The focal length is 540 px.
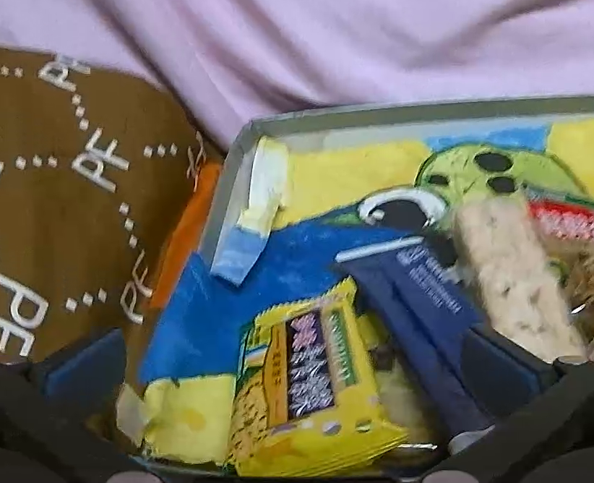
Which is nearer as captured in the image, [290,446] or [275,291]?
[290,446]

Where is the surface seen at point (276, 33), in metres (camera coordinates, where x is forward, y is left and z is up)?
(0.349, 0.014, 0.141)

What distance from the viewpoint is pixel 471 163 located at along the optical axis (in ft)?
1.106

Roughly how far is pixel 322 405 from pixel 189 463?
4.9cm

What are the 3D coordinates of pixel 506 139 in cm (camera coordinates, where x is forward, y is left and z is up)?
(34.6, -14.4, 6.8)

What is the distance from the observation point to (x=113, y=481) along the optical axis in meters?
0.063

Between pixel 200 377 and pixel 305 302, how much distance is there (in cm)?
6.1

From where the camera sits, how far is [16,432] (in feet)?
0.245

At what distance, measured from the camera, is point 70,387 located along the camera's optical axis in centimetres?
10.8

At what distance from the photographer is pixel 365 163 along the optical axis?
0.356m

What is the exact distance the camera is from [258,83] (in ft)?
1.205

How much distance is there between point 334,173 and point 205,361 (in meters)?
0.172

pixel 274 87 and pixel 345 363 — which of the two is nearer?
pixel 345 363

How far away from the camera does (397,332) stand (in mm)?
205

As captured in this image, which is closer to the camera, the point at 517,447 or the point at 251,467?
the point at 517,447

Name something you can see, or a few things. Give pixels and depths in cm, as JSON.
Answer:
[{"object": "grey tray", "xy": [432, 108], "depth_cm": 35.0}, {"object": "pale rice bar", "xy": [511, 280], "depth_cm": 21.8}, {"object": "yellow snack pack", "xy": [316, 389], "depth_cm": 17.8}, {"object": "dark blue bar", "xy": [421, 302], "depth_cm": 21.9}]

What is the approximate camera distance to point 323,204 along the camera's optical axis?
33.3cm

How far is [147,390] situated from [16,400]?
0.114 m
